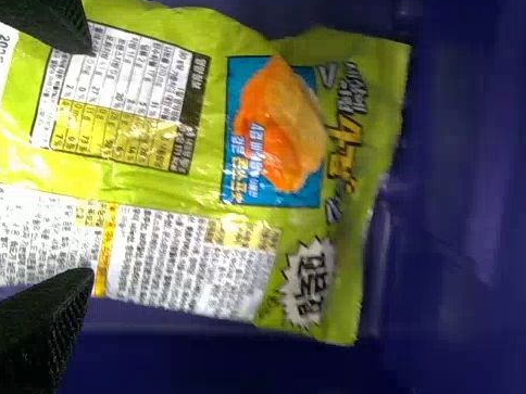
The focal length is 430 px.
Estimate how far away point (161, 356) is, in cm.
23.1
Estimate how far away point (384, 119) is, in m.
0.222
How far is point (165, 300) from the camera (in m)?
0.201
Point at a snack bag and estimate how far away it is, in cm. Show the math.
Location: (182, 215)
Opposite edges: (136, 303), (161, 4)
Span in the image = √((161 − 136)² + (303 − 4)²) = 300 px
True span ≈ 13.8 cm
Distance = focal length × true span ÷ span in the image = 430 × 13.8 ÷ 300 = 19.8 cm
